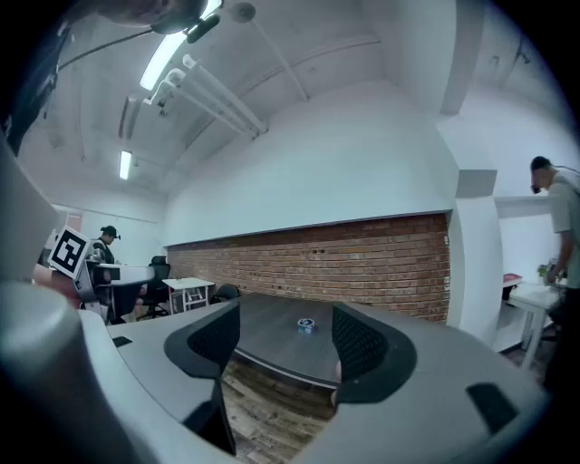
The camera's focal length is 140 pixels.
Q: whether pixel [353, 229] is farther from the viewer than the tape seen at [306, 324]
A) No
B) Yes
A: B) Yes
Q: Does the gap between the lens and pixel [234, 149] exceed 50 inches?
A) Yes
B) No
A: A) Yes
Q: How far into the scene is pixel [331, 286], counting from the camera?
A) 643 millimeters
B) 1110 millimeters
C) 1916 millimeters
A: B) 1110 millimeters
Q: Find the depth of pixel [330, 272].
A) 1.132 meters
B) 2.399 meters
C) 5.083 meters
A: A) 1.132 meters
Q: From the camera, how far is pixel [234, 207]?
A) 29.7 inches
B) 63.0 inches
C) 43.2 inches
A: B) 63.0 inches
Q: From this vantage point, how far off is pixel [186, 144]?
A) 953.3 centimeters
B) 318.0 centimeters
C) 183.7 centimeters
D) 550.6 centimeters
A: C) 183.7 centimeters
